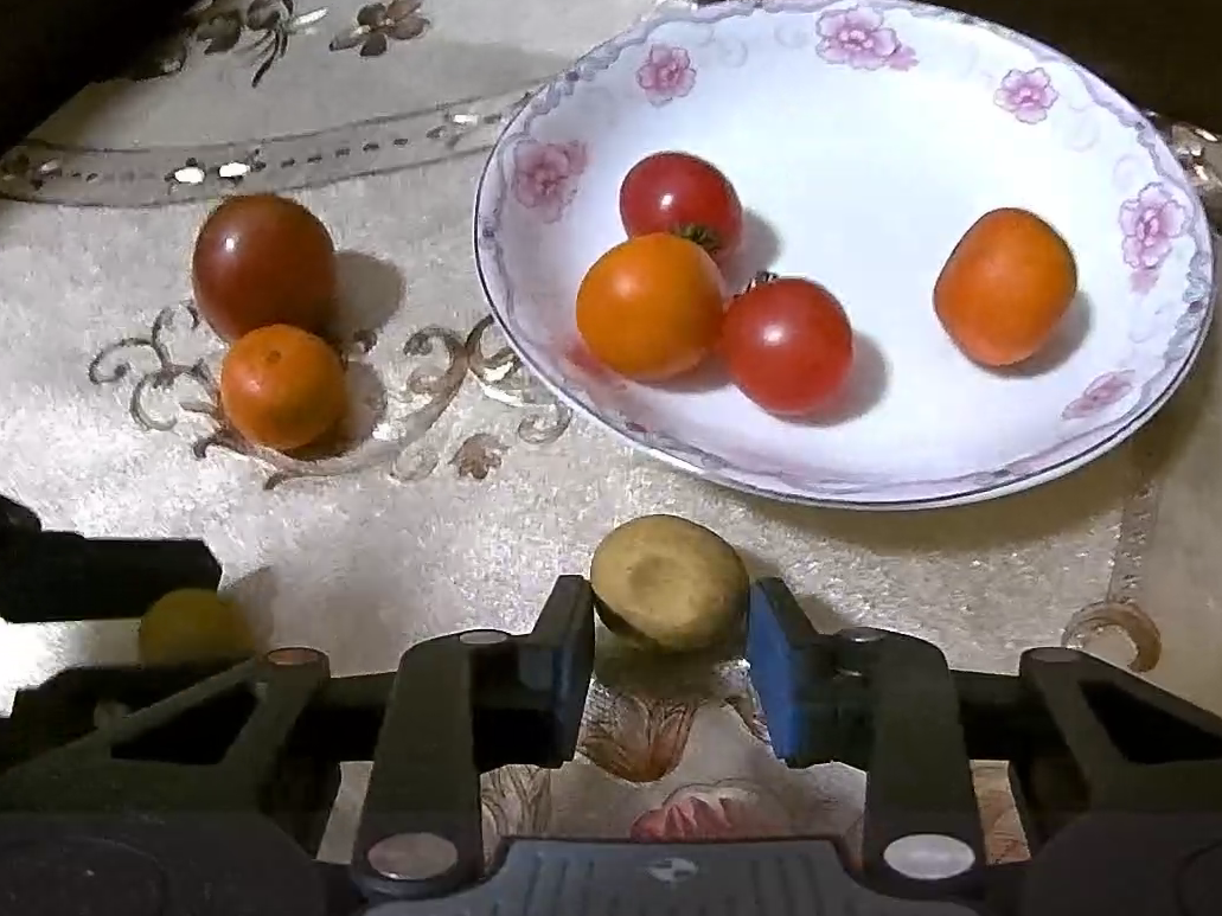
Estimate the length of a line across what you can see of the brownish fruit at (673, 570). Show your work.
Actual span ≈ 2.0 cm
Endpoints: (645, 639), (694, 522)
Span in the image = √((694 − 645)² + (639 − 522)²) = 127 px
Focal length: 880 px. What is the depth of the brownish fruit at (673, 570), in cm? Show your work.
Distance = focal length × actual span / span in the image = 880 × 2.0 / 127 = 13.9 cm
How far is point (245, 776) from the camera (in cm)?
6.3
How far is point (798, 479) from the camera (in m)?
0.159
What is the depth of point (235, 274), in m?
0.195
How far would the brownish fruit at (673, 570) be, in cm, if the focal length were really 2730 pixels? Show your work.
Distance = focal length × actual span / span in the image = 2730 × 2.0 / 127 = 43.0 cm
